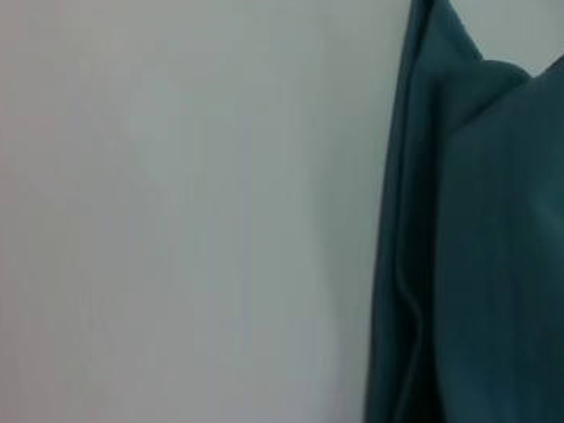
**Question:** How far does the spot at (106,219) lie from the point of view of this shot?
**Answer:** About 18.6 cm

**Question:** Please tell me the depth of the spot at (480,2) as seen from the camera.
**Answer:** About 43.0 cm

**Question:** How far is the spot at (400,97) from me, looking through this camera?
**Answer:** About 31.2 cm

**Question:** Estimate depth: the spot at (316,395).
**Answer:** About 21.4 cm

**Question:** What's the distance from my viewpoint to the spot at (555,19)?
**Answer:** About 51.8 cm

